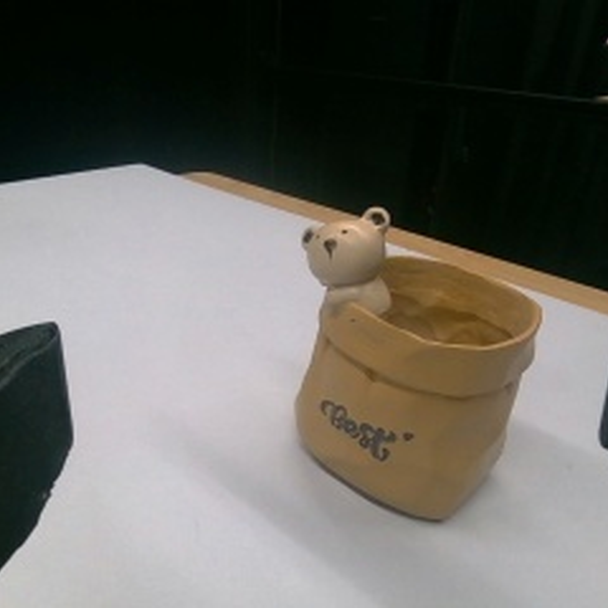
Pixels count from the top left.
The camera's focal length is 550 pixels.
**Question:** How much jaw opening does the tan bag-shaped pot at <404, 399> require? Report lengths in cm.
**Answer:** 7.2 cm.

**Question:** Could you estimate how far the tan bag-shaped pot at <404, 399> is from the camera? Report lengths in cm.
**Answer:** 18.4 cm.

